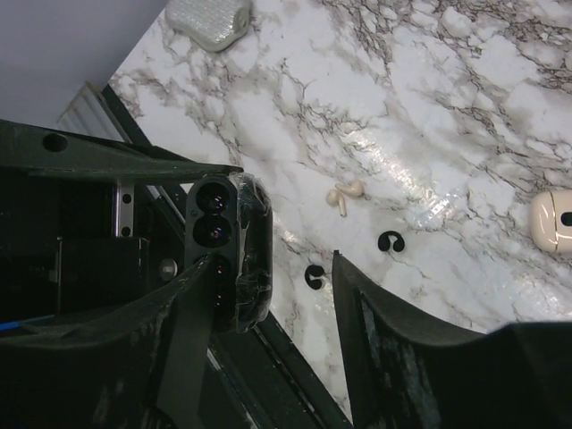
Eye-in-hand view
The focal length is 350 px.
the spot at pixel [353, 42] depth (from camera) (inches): 16.3
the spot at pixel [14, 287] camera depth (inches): 6.7
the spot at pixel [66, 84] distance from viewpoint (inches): 23.1
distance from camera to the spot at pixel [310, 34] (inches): 17.3
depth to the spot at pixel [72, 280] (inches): 7.1
